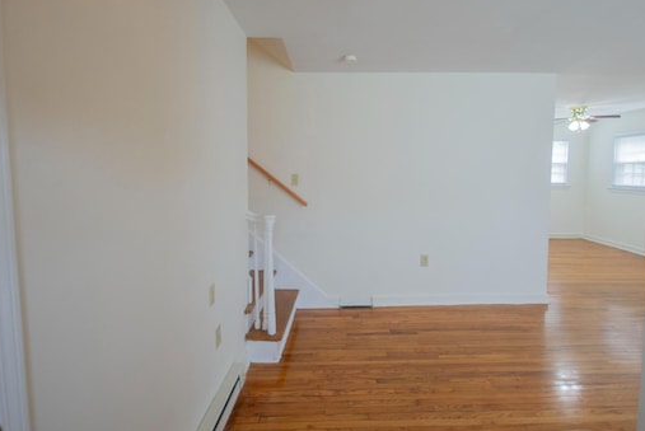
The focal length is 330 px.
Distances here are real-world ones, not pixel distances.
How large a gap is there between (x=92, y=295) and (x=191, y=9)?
124 cm

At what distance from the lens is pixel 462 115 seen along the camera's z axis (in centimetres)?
315

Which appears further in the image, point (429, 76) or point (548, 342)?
point (429, 76)

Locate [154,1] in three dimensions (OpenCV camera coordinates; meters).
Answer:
(-0.58, -0.76, 1.17)

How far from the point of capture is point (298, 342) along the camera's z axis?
2719 millimetres

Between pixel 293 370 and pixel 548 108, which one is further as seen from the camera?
pixel 548 108

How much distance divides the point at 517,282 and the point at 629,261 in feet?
9.66

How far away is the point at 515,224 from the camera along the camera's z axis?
3.27 meters

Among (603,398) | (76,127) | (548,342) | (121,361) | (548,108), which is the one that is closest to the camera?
(76,127)

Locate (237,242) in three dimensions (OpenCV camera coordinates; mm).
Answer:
(-545, 168, 2243)

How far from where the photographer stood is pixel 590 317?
3006 mm

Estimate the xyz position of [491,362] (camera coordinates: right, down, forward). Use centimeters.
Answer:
(122, 105, 235)

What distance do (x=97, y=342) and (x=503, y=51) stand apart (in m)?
3.04

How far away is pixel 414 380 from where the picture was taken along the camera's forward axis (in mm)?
2179

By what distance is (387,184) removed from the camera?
3279 millimetres

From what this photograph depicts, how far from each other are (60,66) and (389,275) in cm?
305

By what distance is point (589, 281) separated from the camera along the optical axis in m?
3.92

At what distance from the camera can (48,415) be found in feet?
2.63

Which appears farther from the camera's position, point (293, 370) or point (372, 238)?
point (372, 238)

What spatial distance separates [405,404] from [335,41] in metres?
2.44

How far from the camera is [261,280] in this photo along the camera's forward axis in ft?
9.92

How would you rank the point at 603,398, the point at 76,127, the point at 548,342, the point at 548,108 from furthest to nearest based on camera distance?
the point at 548,108 → the point at 548,342 → the point at 603,398 → the point at 76,127

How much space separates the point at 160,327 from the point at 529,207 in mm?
3383
